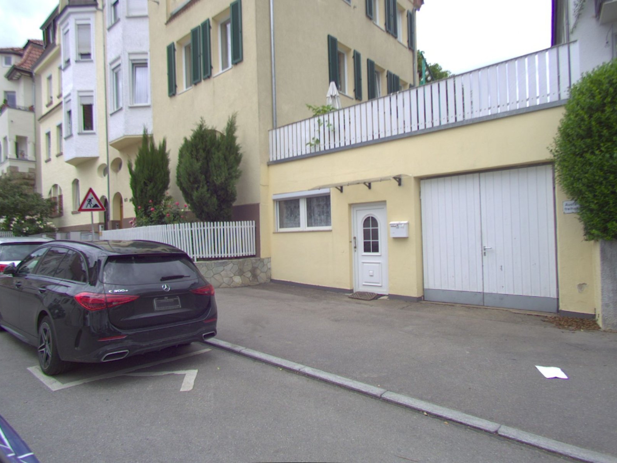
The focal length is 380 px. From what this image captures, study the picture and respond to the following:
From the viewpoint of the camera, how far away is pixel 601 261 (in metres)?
5.63

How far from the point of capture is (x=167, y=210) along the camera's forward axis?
11662 millimetres

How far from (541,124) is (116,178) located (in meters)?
15.3

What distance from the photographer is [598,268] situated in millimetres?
5896

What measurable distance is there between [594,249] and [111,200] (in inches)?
650

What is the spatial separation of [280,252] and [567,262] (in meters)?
6.27

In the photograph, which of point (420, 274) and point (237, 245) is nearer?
point (420, 274)

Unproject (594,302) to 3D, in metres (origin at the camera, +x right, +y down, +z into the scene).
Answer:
(4.34, 1.05, 5.96)

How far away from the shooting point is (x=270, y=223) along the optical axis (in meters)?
10.4

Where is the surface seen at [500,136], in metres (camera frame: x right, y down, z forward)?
(3.29, -1.58, 6.68)

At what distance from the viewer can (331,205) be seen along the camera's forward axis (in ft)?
29.9

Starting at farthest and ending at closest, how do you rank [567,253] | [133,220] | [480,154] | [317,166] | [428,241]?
[133,220]
[317,166]
[428,241]
[480,154]
[567,253]

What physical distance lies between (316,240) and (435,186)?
3.06 m

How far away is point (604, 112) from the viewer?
5035 mm

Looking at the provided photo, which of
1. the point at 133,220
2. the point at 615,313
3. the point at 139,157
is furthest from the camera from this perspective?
the point at 139,157

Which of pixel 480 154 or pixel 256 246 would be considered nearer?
pixel 480 154

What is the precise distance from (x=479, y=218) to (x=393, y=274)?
6.53ft

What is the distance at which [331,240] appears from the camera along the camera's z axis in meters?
9.08

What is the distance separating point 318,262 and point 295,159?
259 centimetres

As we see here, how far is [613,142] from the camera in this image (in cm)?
501

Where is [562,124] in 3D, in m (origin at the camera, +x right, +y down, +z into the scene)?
(4.01, -1.64, 6.17)

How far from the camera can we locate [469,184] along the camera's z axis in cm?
724

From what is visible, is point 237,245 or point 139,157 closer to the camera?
point 237,245
